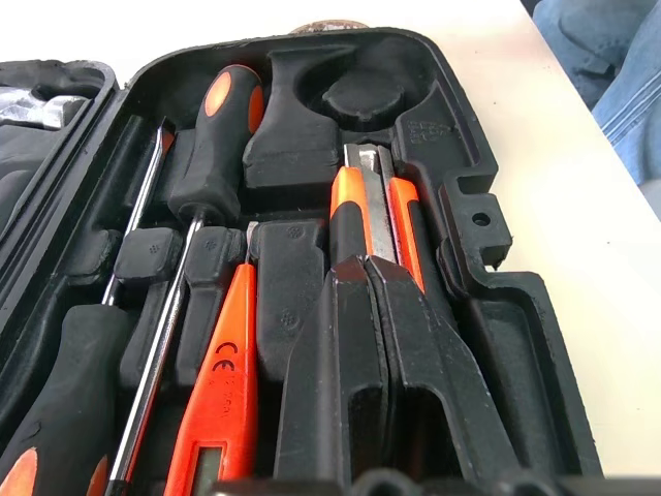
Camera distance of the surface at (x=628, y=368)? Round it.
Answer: That's 11 cm.
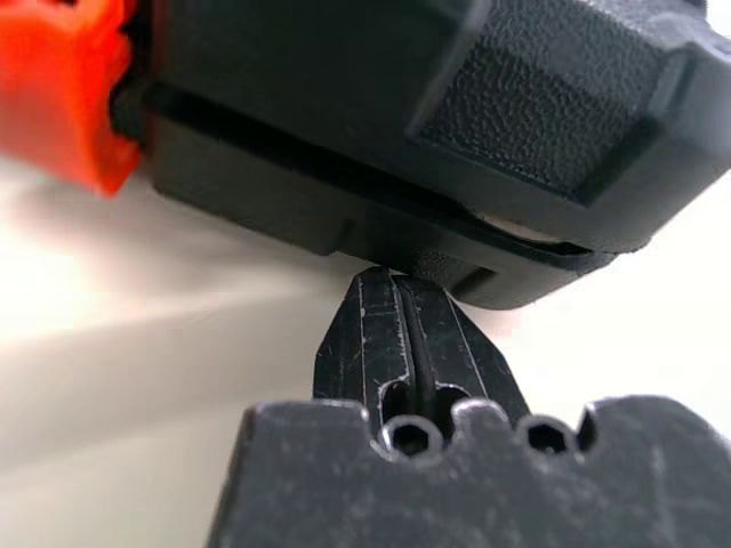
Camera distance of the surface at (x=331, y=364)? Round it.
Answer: That's 6 cm.
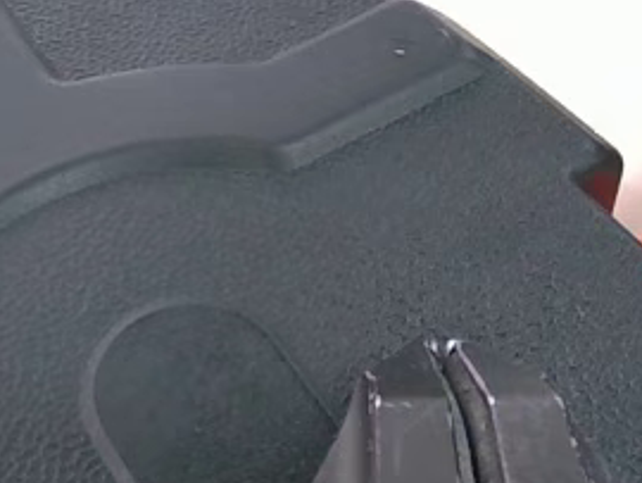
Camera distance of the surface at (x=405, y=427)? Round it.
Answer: That's 7 cm.
